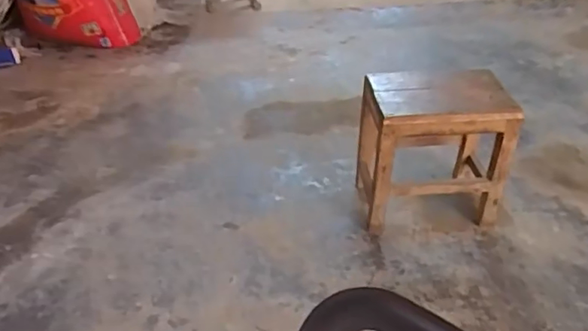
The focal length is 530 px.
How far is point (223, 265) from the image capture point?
107.4 centimetres

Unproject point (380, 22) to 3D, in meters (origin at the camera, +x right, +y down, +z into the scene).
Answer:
(0.332, -0.549, 2.052)

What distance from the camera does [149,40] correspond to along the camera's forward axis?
1.99 meters

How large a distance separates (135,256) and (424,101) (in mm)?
649

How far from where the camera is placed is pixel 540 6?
6.691ft

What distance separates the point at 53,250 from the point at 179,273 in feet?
0.94

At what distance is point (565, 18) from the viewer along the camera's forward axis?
198.7 cm

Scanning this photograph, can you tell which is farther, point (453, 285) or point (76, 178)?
point (76, 178)

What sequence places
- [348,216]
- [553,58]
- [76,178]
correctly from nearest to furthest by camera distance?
[348,216], [76,178], [553,58]

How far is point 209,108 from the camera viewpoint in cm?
154.1

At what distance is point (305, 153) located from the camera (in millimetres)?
1363

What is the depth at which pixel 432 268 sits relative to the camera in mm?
1079

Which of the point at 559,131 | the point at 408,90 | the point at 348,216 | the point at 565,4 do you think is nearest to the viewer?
the point at 408,90

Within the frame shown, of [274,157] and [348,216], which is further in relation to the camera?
[274,157]

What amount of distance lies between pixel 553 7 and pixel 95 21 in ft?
5.56

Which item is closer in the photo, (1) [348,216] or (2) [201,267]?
(2) [201,267]

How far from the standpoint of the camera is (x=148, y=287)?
3.385 ft

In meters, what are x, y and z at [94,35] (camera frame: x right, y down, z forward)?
(-0.718, -0.467, 1.918)

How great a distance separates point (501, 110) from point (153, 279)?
2.418ft

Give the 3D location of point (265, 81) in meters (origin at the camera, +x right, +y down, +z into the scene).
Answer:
(-0.090, -0.262, 1.663)

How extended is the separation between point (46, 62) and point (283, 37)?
843mm

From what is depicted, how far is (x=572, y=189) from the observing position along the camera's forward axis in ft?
3.99

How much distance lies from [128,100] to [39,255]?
63.8cm
